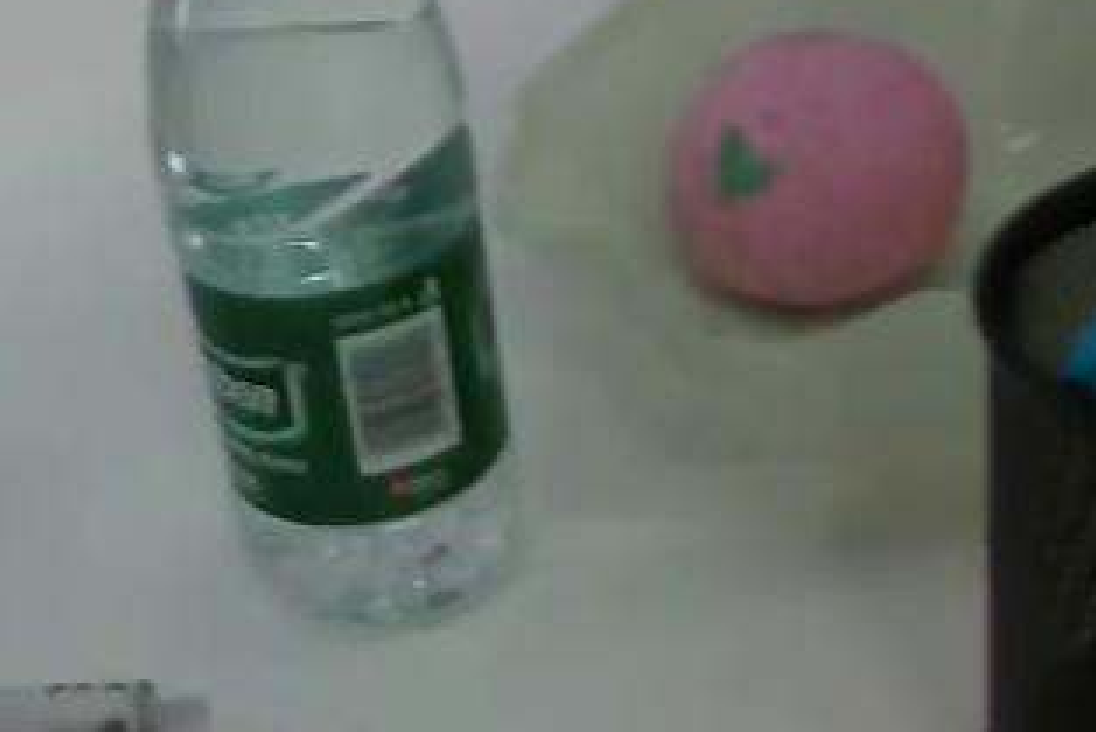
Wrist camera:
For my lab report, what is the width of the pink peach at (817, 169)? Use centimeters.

Approximately 6.5 cm.

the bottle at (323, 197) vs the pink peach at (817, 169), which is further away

The pink peach is the more distant one.

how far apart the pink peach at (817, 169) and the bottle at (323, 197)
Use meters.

Approximately 0.147 m.

